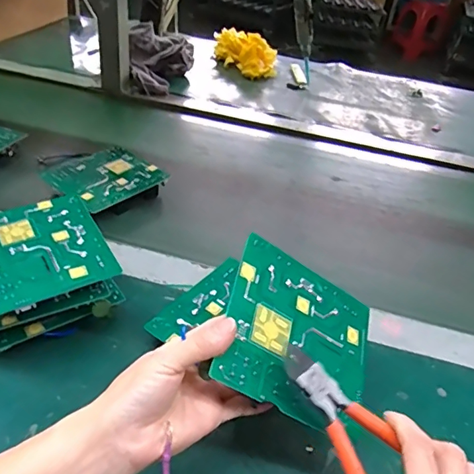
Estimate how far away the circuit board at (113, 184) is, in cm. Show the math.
Edges: (43, 174), (169, 176)
Real size ≈ 17.1 cm
Size in pixels = √((169 - 43)² + (176 - 174)²) = 126 px
Focal length ≈ 470 px
Distance from the camera = focal length · real size / size in pixels = 470 · 17.1 / 126 = 63.8 cm
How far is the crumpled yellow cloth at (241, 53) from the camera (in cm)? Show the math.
Edges: (213, 53), (277, 53)
Real size ≈ 14.8 cm
Size in pixels = 277 - 213 = 64 px
Distance from the camera = focal length · real size / size in pixels = 470 · 14.8 / 64 = 108.7 cm
